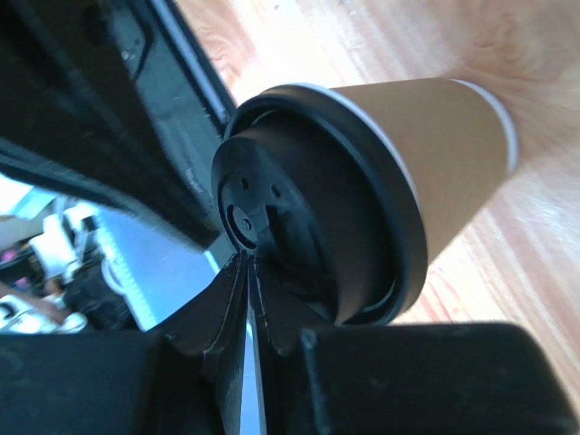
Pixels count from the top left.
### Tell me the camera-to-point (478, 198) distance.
Looks like 14.2 cm.

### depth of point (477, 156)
14.0 cm from the camera.

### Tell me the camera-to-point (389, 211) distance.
Estimated at 10.6 cm.

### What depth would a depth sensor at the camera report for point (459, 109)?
Somewhere near 14.4 cm.

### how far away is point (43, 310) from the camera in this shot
Somewhere near 86.5 cm.

